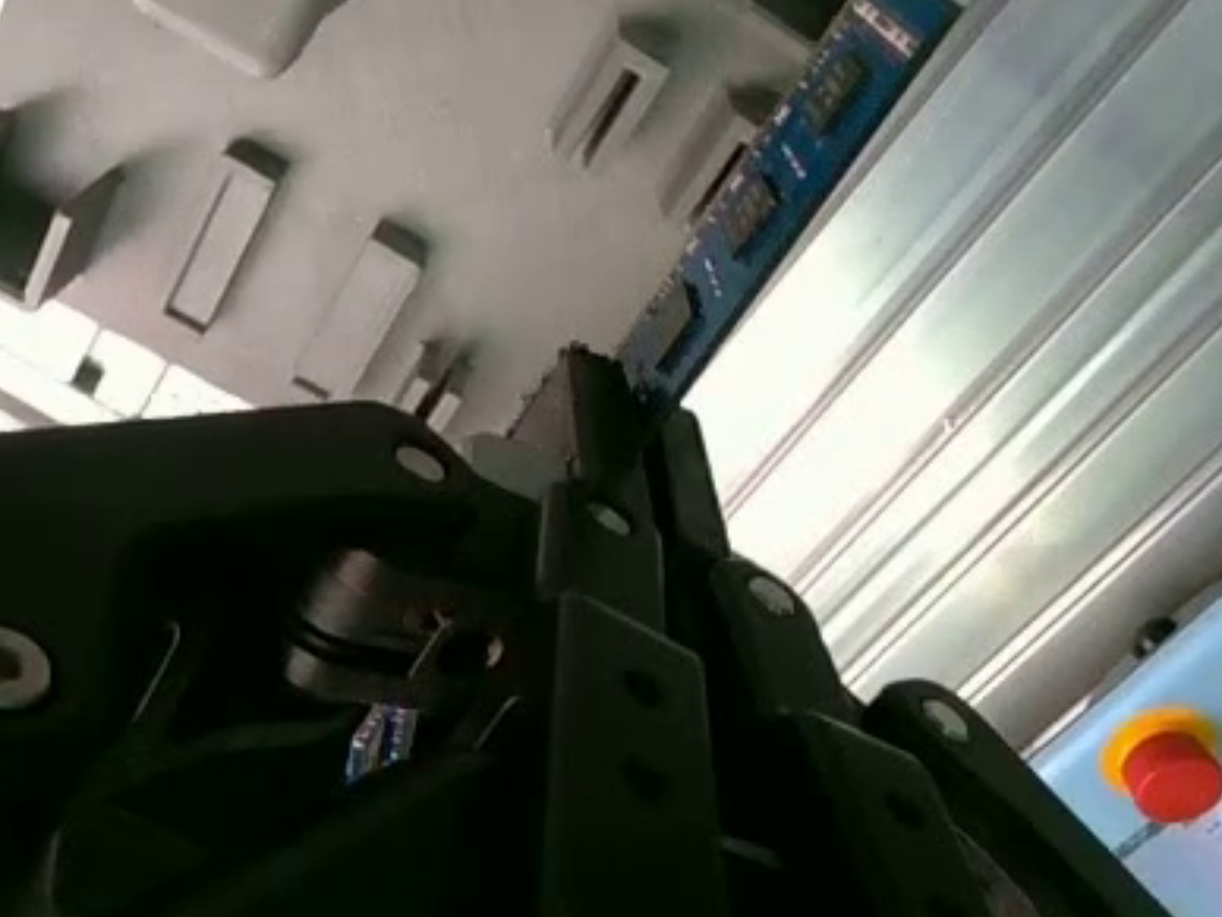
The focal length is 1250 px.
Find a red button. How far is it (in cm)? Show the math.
Pixel: (1176, 779)
Edges: (1139, 744), (1206, 811)
Span in the image = √((1206 − 1139)² + (811 − 744)²) = 95 px
Physical span ≈ 2.9 cm
Depth = focal length × physical span / span in the image = 1250 × 2.9 / 95 = 38.2 cm
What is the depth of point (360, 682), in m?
0.11
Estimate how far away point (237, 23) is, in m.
0.21
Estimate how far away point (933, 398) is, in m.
0.39
